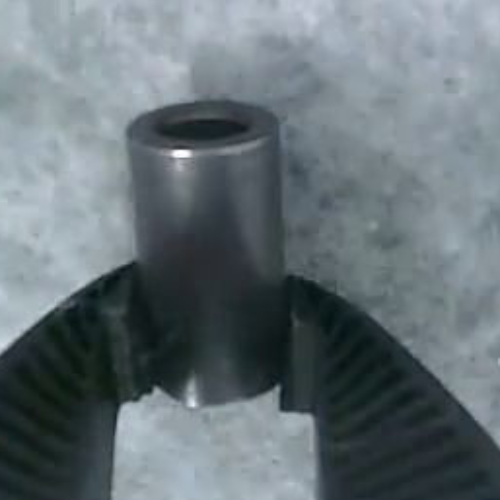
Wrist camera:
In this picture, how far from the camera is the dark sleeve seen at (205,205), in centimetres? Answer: Close to 10.1 centimetres.
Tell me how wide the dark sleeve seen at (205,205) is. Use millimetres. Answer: I'd put it at 18 millimetres.
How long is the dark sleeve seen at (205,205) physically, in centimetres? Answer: Around 3.8 centimetres long.
